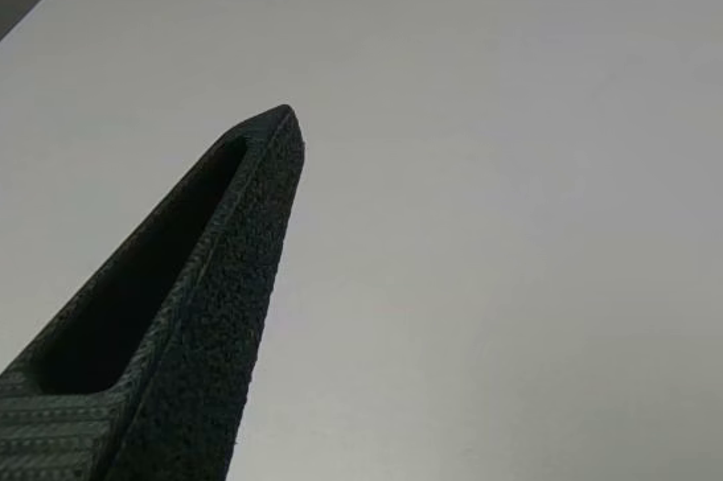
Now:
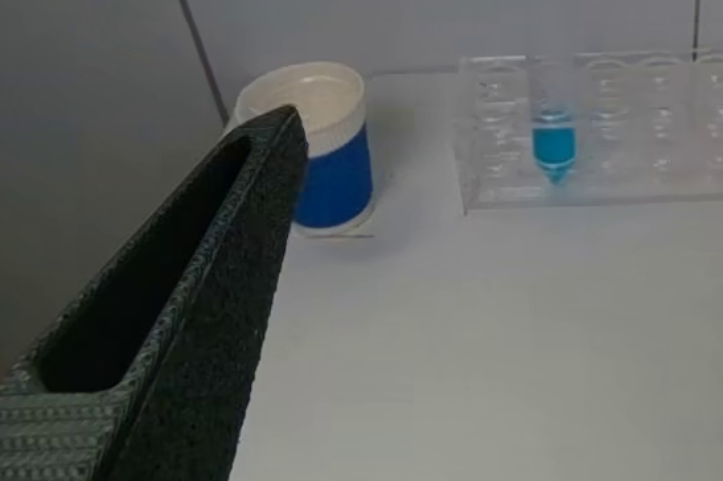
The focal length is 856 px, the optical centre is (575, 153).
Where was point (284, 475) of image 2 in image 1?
[264, 41]
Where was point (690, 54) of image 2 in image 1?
out of view
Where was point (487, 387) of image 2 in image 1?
out of view
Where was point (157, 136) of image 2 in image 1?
out of view
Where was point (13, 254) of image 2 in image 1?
[3, 16]
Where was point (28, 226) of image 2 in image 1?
out of view
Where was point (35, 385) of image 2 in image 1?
on the gripper
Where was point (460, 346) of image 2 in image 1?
out of view
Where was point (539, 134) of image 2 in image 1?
out of view
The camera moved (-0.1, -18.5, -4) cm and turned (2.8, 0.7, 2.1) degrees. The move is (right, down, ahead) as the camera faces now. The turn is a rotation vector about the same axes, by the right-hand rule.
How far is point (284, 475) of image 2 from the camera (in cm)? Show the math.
Match in image 1: (264, 41)
Lens distortion: small
Corrected for the turn = (264, 41) rotated by (-2.8, -0.7, -2.1) degrees = (251, 95)
Shift in y = 95 − 475 = -380 px
Pixels from centre = 95 − 153 = -58 px
Depth = (focal length × move down − pixels from centre × move ahead) / shift = (856 × (-18.5) − (-58) × (-4)) / (-380) = (-15836 − 232) / (-380) = -16068 / (-380) = 42.3 cm
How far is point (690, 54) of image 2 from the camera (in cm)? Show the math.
Match in image 1: out of view, so can't triangulate
Depth by eye ≈ 68.9 cm
